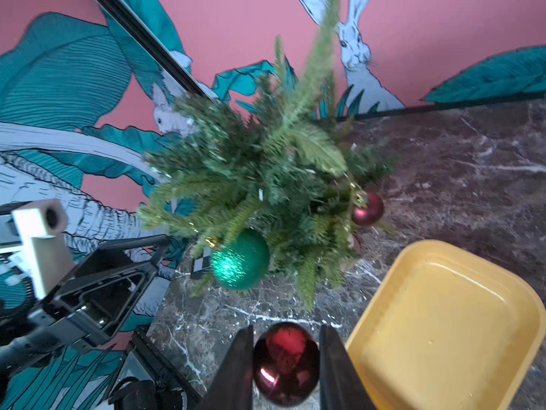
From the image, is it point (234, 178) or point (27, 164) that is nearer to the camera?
point (234, 178)

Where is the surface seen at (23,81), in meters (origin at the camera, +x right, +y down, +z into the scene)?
(-0.530, -0.245, 0.517)

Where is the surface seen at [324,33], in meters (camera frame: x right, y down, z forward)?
(0.034, -0.105, 0.152)

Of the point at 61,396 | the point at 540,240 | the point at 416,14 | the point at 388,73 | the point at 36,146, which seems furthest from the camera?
the point at 61,396

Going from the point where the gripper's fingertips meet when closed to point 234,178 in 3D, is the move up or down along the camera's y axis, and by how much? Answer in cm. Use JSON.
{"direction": "up", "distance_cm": 7.5}

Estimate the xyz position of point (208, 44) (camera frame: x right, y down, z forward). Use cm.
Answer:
(-17.2, -40.2, 63.6)

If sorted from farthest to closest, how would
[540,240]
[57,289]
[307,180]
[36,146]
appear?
[36,146]
[540,240]
[57,289]
[307,180]

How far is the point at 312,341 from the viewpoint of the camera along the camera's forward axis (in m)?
0.092

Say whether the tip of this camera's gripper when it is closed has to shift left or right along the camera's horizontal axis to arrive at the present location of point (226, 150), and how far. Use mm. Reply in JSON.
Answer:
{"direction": "left", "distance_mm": 41}

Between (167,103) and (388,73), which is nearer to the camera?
(388,73)

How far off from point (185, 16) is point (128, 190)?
459 millimetres

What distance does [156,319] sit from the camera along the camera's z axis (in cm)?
70.7

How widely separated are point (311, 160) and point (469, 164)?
16.43 inches

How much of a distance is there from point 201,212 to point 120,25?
721 millimetres

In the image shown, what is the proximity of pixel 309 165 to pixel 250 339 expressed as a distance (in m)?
0.137

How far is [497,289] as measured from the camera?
1.016 feet

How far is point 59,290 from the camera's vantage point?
22.5 cm

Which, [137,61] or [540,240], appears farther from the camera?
[137,61]

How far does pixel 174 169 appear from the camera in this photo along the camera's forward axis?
200 mm

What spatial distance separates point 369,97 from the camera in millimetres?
565

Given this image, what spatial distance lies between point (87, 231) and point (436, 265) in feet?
2.635

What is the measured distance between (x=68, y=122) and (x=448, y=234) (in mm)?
849

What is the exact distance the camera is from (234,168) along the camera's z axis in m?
0.196

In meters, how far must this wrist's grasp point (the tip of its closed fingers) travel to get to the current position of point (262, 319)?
0.454

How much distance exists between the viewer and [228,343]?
0.533 meters

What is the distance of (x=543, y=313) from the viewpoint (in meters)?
0.247

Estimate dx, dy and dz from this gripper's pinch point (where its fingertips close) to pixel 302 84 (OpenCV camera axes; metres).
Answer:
(0.018, -0.136, 0.079)
